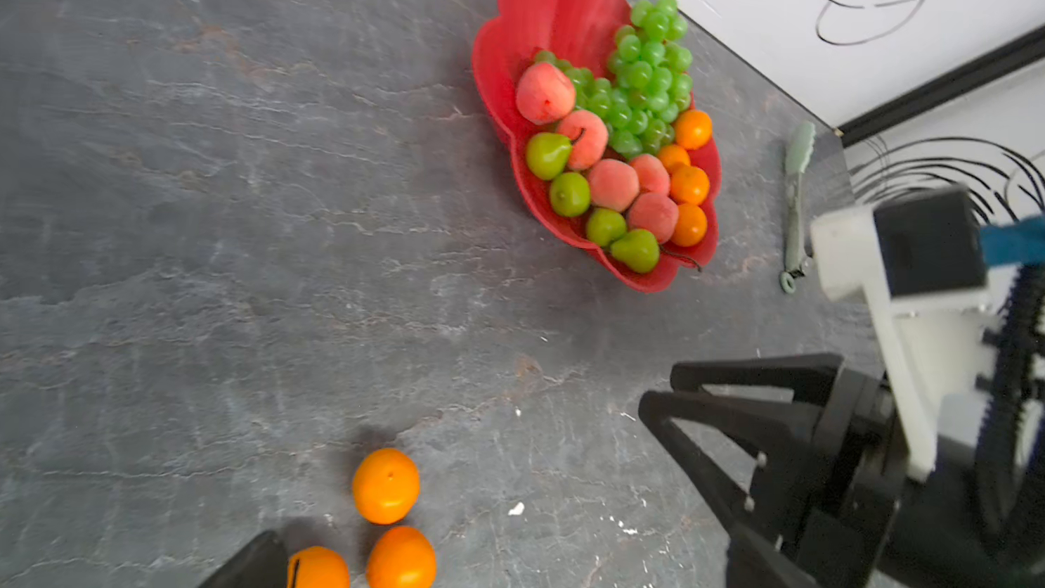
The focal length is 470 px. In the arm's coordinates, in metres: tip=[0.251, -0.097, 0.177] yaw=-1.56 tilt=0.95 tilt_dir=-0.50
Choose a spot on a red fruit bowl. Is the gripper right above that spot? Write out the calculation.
Red fruit bowl: at (567, 13)
Spot straight below the gripper: (309, 491)
Error right in the image ≈ 0.153 m
Error up in the image ≈ 0.339 m
Image right, in the arm's axes = (cos(yaw), sin(yaw)) = (cos(-1.56), sin(-1.56)) = (0.011, -1.000)
Image up, in the arm's axes = (-sin(yaw), cos(yaw)) = (1.000, 0.011)
Move = error right × image right + error up × image up = 0.153 × (0.011, -1.000) + 0.339 × (1.000, 0.011) = (0.341, -0.149) m
Target = tip + move = (0.251, -0.097) + (0.341, -0.149) = (0.592, -0.246) m
Length of the move = √(0.341² + (-0.149)²) = 0.372 m
Lined up (within 0.02 m)? 0.372 ≥ 0.02, so no
